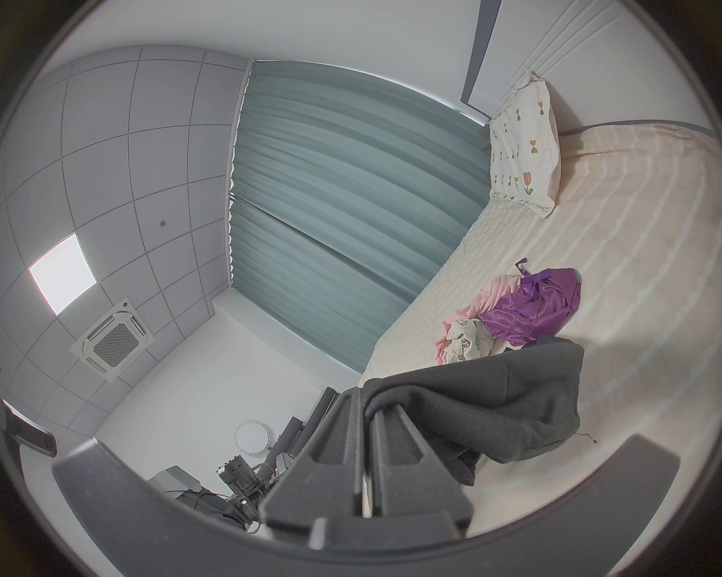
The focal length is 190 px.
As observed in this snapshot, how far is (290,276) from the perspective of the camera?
7.966 feet

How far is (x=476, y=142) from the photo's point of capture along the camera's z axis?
1.073 meters

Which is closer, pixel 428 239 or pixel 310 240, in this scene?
pixel 428 239

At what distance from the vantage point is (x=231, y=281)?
3077mm

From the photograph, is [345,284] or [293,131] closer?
[293,131]

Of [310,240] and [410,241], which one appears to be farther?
[310,240]

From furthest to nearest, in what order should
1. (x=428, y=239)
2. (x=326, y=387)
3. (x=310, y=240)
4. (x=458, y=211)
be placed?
(x=326, y=387) → (x=310, y=240) → (x=428, y=239) → (x=458, y=211)

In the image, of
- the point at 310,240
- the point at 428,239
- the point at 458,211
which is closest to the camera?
the point at 458,211

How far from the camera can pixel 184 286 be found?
2122mm

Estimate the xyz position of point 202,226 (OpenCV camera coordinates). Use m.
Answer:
(-1.993, -0.788, 1.977)

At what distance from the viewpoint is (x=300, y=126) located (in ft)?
4.577

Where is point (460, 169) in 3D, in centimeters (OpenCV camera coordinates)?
(74.2, -89.0, 121.5)

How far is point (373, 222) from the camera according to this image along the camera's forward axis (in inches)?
66.37

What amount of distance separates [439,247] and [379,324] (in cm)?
115.8

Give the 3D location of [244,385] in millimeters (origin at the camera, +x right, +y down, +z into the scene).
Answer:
(-1763, 1468, 2507)

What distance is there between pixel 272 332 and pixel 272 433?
152.8cm

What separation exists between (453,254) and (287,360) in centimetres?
266.9

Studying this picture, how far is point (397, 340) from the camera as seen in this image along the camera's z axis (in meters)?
1.328

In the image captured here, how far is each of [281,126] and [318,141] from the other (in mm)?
450

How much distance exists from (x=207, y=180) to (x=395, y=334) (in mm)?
2569

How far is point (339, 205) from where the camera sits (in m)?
1.703

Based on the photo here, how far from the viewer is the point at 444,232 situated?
1505mm

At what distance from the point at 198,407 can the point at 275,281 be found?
2211mm
